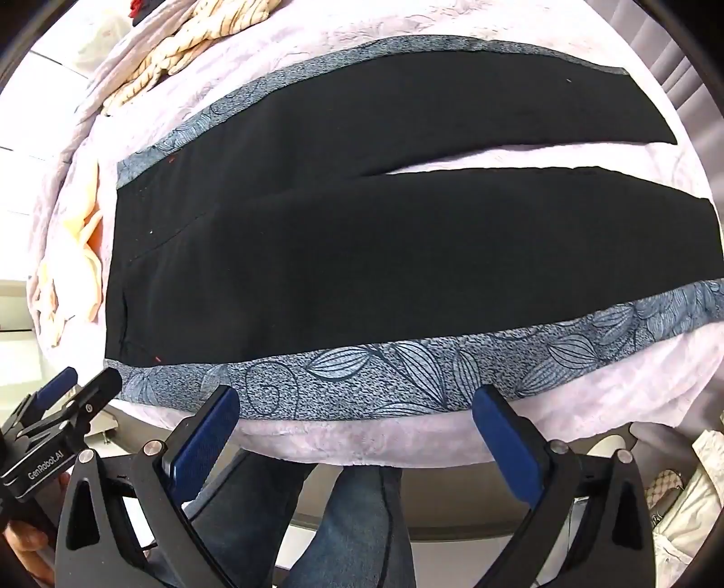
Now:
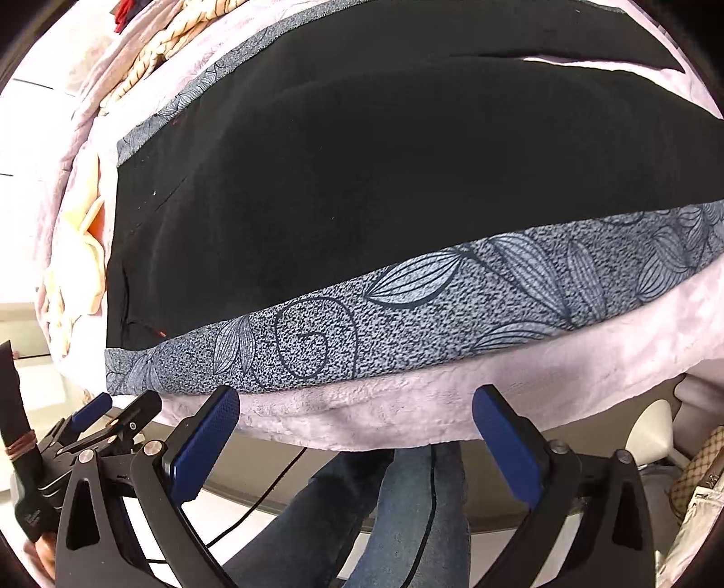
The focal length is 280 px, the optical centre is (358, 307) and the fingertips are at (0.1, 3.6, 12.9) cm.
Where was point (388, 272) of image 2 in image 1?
[322, 354]
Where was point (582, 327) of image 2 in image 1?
[456, 411]
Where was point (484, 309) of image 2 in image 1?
[382, 390]
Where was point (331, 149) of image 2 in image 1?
[294, 253]
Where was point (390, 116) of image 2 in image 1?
[341, 234]
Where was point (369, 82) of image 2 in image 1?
[329, 201]
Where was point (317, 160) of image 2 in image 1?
[284, 259]
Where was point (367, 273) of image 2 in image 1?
[308, 352]
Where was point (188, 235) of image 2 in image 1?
[182, 288]
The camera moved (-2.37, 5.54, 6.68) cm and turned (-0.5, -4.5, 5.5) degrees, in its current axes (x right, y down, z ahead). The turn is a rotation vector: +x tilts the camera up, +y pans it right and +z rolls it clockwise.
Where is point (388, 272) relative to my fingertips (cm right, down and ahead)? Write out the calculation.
Same point in image 1: (322, 354)
Lens distortion: small
Corrected for the turn = (322, 354) rotated by (0.5, 4.5, -5.5) degrees = (349, 353)
Shift in y = 353 - 272 = 81 px
Pixels from centre = 353 - 307 = 46 px
Depth = (focal length * move down - pixels from centre * move ahead) / shift = (280 * 5.54 - 46 * 6.68) / 81 = (1551.2 - 307.28) / 81 = 1243.92 / 81 = 15.4 cm
Right of the camera = (x - centre x) * depth / focal length = (388 - 358) * 15.4 / 280 = 1.6 cm
Down from the camera = (y - centre y) * depth / focal length = (272 - 307) * 15.4 / 280 = -1.9 cm
Offset = (right, down, depth) - fingertips = (1.6, -1.9, 15.4) - (0.1, 3.6, 12.9) = (1.5, -5.5, 2.5) cm
Between the fingers? no
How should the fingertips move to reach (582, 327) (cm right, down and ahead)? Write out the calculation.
Same point in image 1: (456, 411)
Lens distortion: too large to triangulate
Estimated depth ~ 11.3 cm
Right of the camera ~ 11.9 cm
Down from the camera ~ 1.1 cm
Offset = (right, down, depth) - fingertips = (11.9, 1.1, 11.3) - (0.1, 3.6, 12.9) = (11.8, -2.5, -1.6) cm
Between the fingers? no
